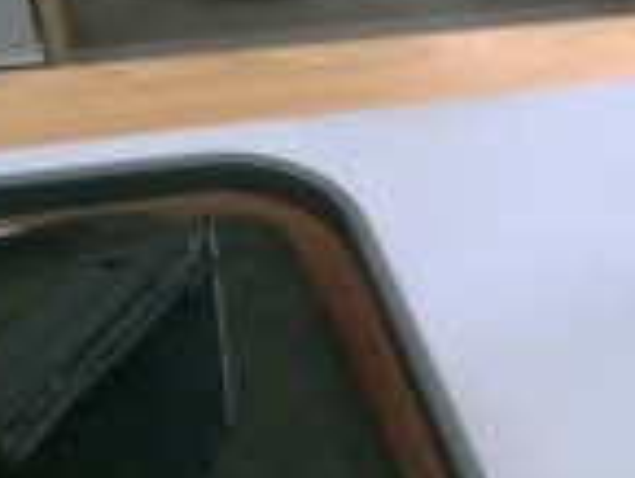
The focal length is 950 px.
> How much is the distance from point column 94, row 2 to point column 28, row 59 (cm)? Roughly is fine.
33 cm
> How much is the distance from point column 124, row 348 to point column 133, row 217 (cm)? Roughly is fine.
17 cm
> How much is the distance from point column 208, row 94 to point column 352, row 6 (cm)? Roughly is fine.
135 cm
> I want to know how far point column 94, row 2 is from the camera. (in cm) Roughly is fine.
179 cm
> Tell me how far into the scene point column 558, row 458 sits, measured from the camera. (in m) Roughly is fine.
0.29 m
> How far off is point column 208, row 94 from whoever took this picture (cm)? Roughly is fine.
49 cm
